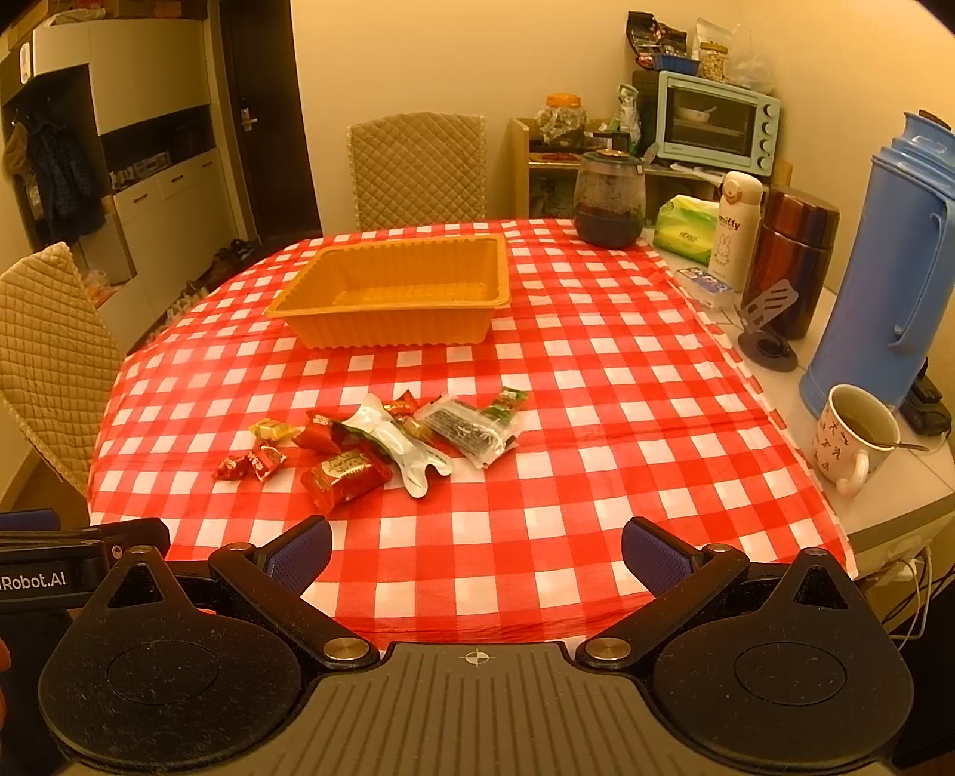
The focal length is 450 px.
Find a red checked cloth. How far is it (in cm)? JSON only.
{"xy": [644, 416], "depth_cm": 40.8}
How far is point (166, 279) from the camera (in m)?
2.128
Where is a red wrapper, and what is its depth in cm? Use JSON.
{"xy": [353, 473], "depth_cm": 33.8}
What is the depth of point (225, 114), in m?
2.324
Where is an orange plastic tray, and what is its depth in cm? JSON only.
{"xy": [439, 289], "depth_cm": 61.2}
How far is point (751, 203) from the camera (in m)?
0.508
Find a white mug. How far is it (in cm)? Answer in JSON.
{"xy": [853, 443], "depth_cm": 28.0}
